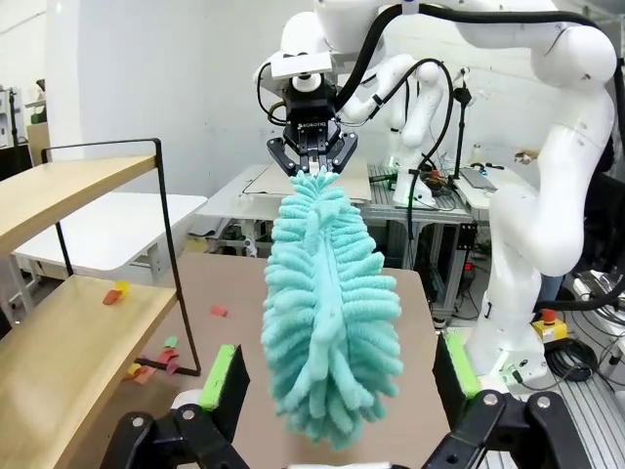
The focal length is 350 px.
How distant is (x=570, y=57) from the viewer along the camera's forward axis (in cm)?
37.7

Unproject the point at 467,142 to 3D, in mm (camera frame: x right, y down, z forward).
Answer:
(1398, -889, 2923)

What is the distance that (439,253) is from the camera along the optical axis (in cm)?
212.7

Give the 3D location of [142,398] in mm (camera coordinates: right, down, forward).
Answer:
(-257, 238, 452)

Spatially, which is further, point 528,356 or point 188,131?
point 188,131

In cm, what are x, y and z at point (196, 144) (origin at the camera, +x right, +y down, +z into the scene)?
(-100.1, -82.4, 285.4)

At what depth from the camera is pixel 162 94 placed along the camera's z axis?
218.1 cm

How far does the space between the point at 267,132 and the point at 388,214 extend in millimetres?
1844

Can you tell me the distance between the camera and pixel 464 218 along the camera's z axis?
5.348 ft

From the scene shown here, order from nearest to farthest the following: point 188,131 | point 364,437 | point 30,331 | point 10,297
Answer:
point 30,331 < point 364,437 < point 10,297 < point 188,131

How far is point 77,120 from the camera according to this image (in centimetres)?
141.2

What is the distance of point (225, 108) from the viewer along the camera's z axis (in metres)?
3.028

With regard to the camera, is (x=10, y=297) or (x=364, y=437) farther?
(x=10, y=297)

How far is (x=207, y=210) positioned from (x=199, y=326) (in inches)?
49.43

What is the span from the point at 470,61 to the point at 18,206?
10.912 ft

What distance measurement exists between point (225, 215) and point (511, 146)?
266.0 cm

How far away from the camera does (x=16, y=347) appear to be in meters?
0.300

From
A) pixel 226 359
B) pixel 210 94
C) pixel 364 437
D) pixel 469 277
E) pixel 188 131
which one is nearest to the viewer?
pixel 226 359

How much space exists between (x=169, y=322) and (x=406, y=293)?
49.0 centimetres

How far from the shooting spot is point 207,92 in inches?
116.37

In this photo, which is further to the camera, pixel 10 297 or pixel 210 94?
pixel 210 94

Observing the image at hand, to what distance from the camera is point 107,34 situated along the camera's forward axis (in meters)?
1.461

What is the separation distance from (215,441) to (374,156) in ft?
9.134
